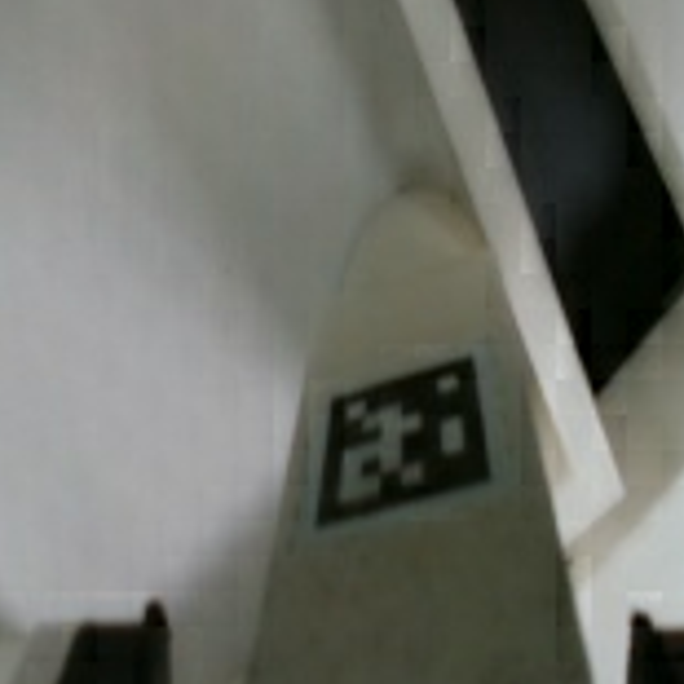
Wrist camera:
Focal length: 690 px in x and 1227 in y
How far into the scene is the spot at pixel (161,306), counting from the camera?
152 mm
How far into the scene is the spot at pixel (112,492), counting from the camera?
162 mm
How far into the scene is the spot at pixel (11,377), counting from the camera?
158 mm
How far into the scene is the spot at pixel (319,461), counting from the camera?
87 mm
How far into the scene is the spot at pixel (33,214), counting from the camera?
150 mm
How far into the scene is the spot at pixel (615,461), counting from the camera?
133 mm
